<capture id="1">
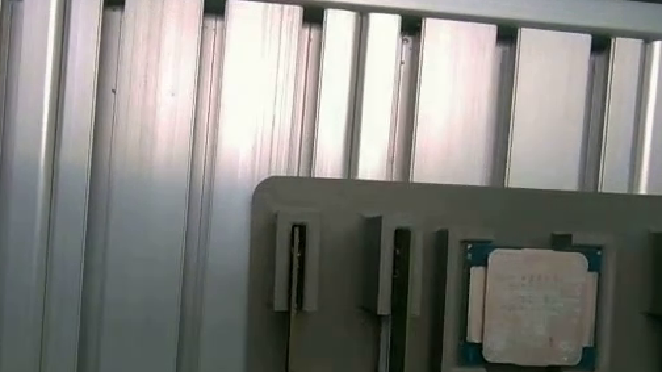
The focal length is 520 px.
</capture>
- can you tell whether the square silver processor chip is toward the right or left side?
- Right.
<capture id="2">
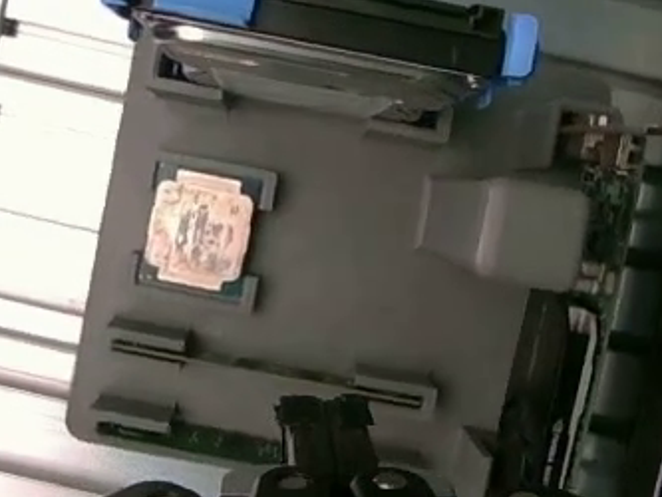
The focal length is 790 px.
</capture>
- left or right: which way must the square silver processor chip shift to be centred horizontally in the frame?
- Right.
